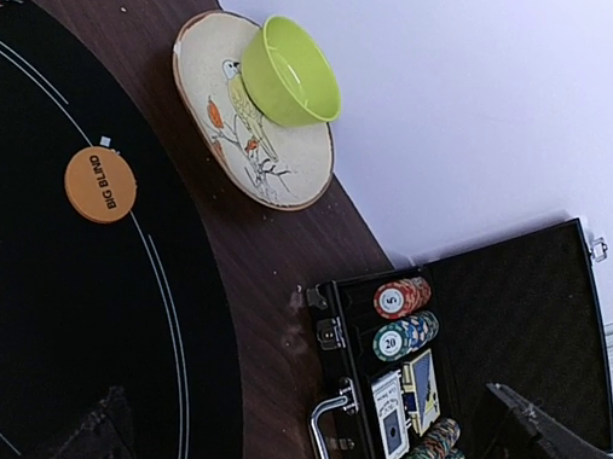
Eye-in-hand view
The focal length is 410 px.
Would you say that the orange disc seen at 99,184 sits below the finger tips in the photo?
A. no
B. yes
A. no
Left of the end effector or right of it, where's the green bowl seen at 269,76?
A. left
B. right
A. left
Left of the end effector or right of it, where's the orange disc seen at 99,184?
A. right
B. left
B. left
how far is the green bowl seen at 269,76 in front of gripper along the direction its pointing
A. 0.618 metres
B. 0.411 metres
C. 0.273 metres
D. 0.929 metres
C. 0.273 metres
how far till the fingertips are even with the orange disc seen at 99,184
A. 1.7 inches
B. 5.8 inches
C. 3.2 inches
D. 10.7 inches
B. 5.8 inches
